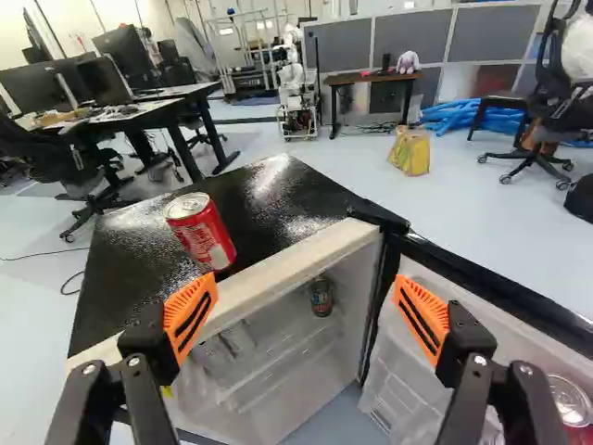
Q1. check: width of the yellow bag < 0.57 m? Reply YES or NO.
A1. YES

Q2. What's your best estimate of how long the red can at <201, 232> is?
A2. 0.112 m

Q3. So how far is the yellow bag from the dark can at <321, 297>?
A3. 1.815 m

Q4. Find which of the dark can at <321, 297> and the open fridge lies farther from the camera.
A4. the dark can

